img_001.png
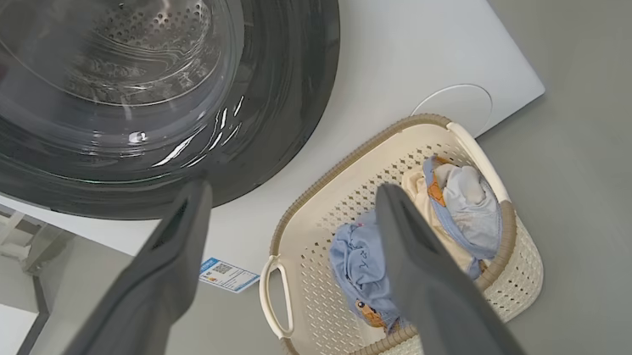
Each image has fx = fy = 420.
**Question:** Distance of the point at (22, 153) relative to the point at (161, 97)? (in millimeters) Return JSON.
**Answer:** {"answer_mm": 171}

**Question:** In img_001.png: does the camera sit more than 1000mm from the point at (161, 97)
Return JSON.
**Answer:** {"answer": false}

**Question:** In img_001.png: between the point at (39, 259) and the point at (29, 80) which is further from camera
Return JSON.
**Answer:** {"answer": "point at (39, 259)"}

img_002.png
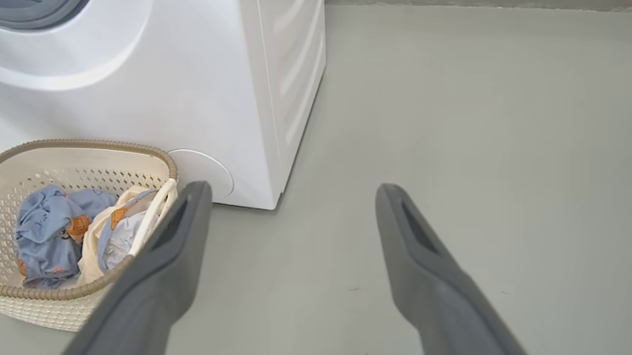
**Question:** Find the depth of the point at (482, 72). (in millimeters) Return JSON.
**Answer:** {"answer_mm": 844}

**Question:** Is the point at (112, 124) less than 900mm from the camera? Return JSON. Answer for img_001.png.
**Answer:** {"answer": true}

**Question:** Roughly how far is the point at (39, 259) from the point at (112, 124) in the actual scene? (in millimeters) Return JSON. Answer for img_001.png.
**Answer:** {"answer_mm": 1528}

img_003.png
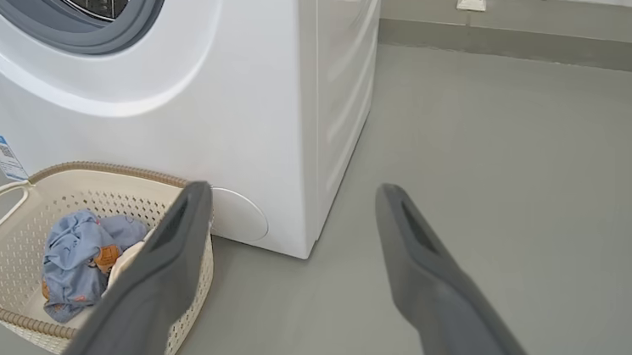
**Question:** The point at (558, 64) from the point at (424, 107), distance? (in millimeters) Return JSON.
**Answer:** {"answer_mm": 390}

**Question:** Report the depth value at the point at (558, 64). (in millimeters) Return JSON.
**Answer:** {"answer_mm": 1009}

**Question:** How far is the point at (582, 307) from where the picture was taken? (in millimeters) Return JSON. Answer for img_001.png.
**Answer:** {"answer_mm": 424}

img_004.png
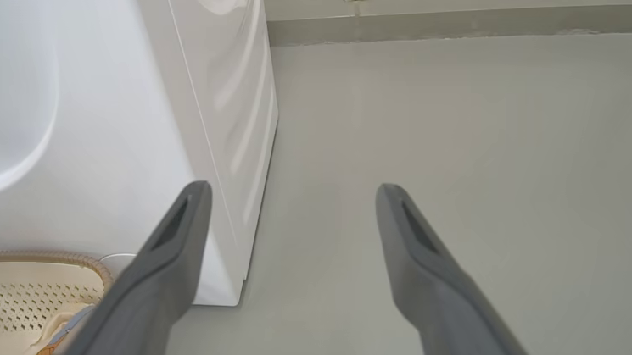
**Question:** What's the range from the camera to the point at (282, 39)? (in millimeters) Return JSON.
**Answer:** {"answer_mm": 1038}

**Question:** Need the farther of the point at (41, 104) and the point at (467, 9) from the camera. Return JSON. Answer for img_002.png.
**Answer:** {"answer": "point at (467, 9)"}

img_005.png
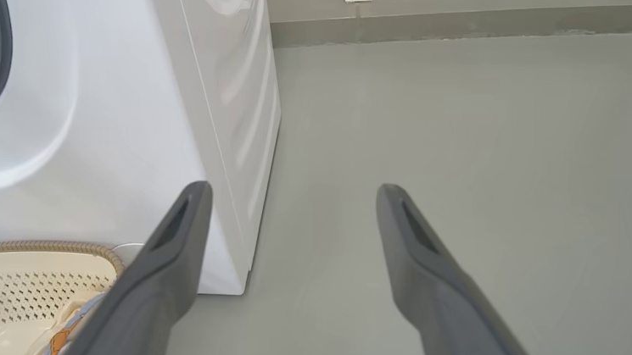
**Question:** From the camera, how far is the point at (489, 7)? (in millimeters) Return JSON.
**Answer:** {"answer_mm": 1000}

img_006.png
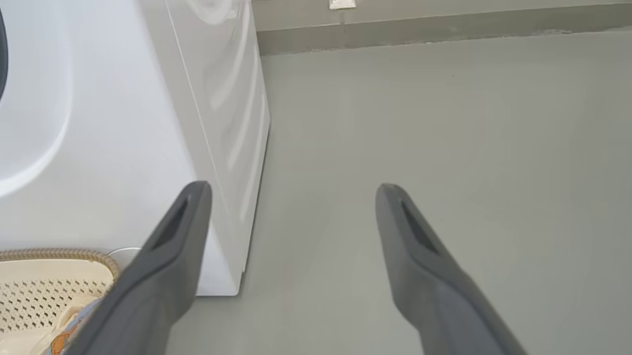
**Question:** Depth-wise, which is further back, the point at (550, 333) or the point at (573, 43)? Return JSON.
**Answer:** {"answer": "point at (573, 43)"}

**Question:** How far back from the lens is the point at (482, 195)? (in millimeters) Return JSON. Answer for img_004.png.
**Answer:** {"answer_mm": 654}

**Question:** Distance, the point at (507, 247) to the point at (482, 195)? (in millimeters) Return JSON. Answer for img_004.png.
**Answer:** {"answer_mm": 94}

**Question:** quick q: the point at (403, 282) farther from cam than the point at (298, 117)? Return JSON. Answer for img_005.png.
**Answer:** {"answer": false}

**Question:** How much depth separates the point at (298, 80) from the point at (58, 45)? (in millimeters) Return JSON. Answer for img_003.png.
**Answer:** {"answer_mm": 89}

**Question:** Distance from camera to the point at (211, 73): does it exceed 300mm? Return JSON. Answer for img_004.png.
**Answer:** {"answer": true}

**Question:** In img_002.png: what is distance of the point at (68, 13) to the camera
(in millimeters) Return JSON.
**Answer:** {"answer_mm": 439}

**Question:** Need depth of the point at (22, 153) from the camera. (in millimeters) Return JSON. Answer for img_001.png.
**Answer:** {"answer_mm": 455}

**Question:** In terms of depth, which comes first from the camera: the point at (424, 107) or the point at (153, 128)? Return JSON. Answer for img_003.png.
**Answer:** {"answer": "point at (153, 128)"}

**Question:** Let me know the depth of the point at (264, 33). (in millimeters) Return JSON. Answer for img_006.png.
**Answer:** {"answer_mm": 1042}

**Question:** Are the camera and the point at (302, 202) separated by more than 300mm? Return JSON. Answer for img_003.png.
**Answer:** {"answer": true}

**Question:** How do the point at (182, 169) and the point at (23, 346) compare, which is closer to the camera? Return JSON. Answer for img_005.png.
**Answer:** {"answer": "point at (182, 169)"}

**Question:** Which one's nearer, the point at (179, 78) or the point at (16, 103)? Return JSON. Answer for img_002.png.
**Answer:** {"answer": "point at (179, 78)"}

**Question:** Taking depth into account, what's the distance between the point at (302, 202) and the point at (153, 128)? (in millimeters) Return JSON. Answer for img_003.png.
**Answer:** {"answer_mm": 201}

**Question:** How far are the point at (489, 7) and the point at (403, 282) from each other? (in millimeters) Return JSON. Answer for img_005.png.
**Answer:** {"answer_mm": 1079}

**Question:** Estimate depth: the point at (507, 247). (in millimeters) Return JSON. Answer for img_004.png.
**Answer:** {"answer_mm": 587}

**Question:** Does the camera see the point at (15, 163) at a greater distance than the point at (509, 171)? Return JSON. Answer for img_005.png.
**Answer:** {"answer": false}

